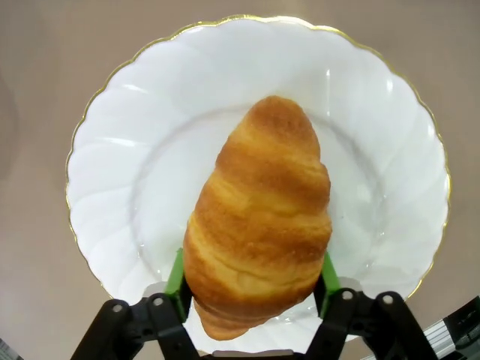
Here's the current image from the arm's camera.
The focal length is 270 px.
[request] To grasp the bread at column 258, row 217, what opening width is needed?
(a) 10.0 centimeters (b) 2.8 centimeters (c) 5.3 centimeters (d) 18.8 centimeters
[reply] (c)
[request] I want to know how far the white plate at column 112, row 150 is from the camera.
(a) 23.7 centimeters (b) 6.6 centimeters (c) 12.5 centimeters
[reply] (c)
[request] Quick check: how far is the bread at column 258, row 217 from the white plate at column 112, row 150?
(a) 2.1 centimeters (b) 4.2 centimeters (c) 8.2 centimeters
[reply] (c)
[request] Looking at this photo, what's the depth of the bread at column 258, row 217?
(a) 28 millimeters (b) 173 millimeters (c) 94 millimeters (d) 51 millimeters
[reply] (c)
